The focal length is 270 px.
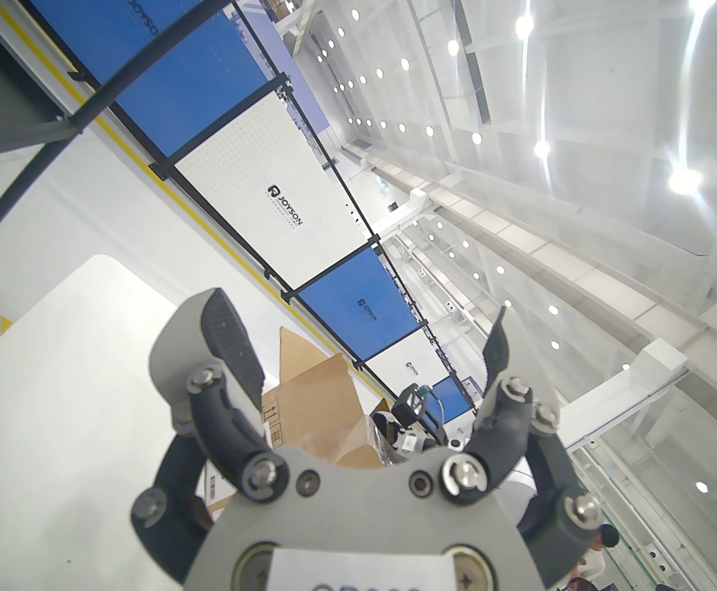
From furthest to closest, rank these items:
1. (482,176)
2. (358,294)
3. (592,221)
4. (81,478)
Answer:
(482,176) > (592,221) > (358,294) > (81,478)

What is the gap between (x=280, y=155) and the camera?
2114 mm

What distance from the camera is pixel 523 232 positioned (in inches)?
355.28

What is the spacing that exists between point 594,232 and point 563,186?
1.569 m

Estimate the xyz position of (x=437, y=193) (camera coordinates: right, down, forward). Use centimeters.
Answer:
(292.6, -420.4, 1090.9)

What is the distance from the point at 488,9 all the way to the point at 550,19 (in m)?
1.715

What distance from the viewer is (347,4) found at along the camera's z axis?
9.076m

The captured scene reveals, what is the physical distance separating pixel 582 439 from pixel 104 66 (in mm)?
9708

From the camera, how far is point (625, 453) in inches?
302.07

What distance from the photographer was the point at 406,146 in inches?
445.39

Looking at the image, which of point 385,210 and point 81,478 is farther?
point 385,210

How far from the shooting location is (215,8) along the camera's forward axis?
1.192 feet

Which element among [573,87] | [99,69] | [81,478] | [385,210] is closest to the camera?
[81,478]

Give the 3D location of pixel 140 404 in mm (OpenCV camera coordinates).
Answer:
(-334, 161, 377)

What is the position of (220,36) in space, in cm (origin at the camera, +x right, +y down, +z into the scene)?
(-96.4, -172.3, 164.0)

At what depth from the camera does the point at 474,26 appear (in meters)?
6.542

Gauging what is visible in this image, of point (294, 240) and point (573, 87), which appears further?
point (573, 87)

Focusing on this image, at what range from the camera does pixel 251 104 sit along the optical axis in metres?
1.886

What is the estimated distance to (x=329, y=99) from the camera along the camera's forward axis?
1101.9 cm

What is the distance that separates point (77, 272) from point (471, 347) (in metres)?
10.132

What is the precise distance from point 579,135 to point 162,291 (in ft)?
29.345

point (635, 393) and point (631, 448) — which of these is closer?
point (635, 393)

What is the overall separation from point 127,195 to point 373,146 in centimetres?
1265.0
